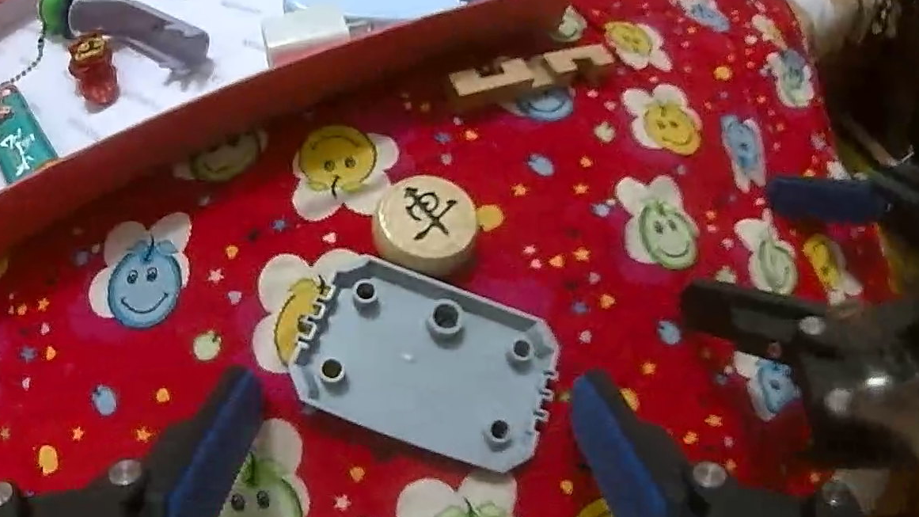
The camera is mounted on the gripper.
To guard the small white block @ (305,37) against a sideways collision with the teal lighter, on which side of the small white block @ (305,37) should a bumper go, right or left?

Left

To drag the teal lighter away from the small white block @ (305,37), should I pull it leftward in the picture?

Yes

Which way should the red charm slide to reach the farther side edge of the photo, left or right?

Right

Dragging the mouse pointer from the green cap @ (55,9) to the notched wooden block @ (529,71) in this image, which way would it move, left or right?

Right

